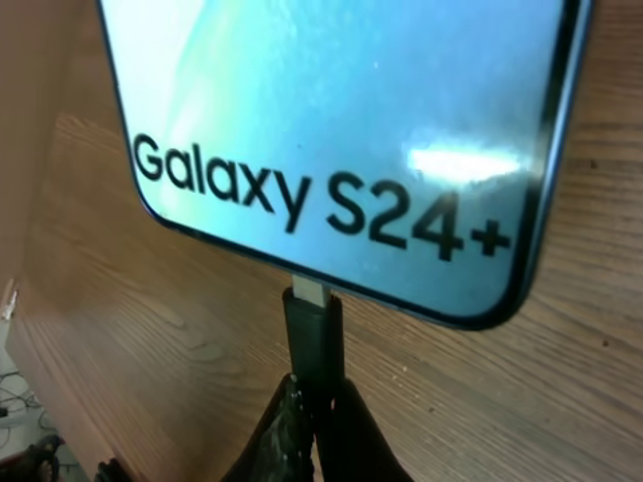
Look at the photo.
[request] Checking: how far is point column 468, row 446 from my camera right now (inches)?
[reply] 10.8in
[request] Please determine how far apart point column 209, row 351 and point column 468, row 446 are. (in inches)
[reply] 10.3in
[request] Let me know the depth of point column 77, row 378. (in inches)
[reply] 23.8in
[request] Do you think point column 209, row 351 or point column 640, row 248 is closer to the camera?
[reply] point column 640, row 248
[request] Point column 232, row 36 or point column 382, row 414, farther from camera?
[reply] point column 382, row 414
